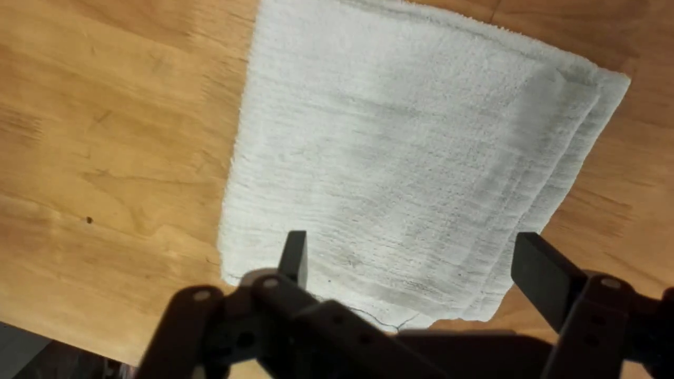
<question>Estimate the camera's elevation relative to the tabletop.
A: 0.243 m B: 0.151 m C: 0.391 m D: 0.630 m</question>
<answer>A: 0.243 m</answer>
